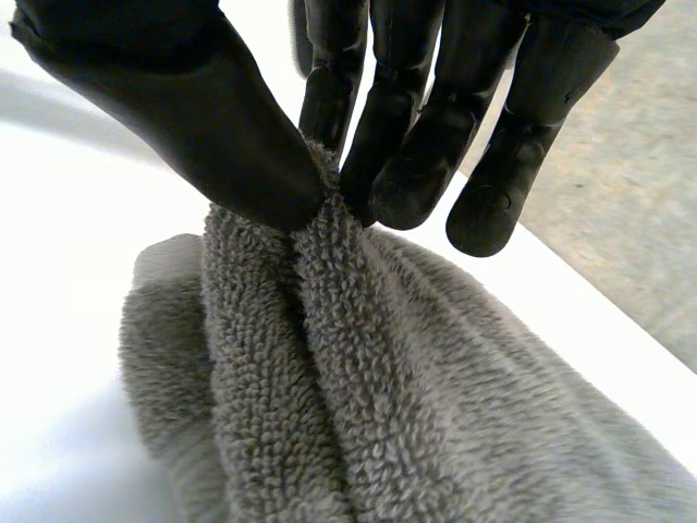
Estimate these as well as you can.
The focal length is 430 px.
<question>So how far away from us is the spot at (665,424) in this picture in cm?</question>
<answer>39.5 cm</answer>
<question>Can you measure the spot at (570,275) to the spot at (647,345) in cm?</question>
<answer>13.1 cm</answer>
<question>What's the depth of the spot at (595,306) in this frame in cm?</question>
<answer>55.8 cm</answer>
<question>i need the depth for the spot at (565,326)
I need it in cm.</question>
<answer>46.6 cm</answer>
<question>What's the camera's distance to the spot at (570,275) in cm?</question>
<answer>61.4 cm</answer>
